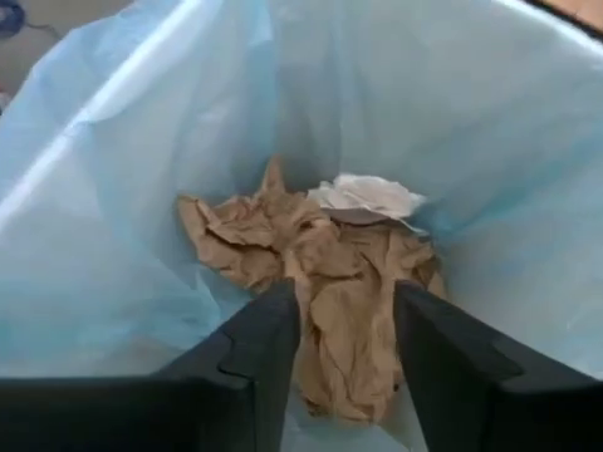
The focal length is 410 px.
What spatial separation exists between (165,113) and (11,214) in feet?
0.205

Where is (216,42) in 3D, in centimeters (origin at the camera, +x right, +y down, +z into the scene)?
(-3.3, -7.2, 16.1)

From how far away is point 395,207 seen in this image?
0.244 m

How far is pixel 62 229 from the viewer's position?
130 millimetres

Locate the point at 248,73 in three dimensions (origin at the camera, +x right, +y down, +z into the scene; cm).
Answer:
(-2.5, -7.1, 19.1)

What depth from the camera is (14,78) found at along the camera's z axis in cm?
142.8

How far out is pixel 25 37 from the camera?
149.8 centimetres

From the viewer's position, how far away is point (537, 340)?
6.52 inches

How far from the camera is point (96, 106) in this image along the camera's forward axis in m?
0.123

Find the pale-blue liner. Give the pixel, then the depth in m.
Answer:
(97, 163), 0.134 m

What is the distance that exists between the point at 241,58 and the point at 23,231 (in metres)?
0.112

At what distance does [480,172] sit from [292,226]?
0.106 metres

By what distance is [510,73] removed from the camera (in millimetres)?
174

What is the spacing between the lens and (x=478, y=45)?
0.567 ft

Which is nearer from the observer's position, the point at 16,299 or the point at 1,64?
the point at 16,299

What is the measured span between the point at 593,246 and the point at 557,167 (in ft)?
0.140

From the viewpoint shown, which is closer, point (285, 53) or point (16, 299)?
point (16, 299)

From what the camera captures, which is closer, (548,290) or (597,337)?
(597,337)
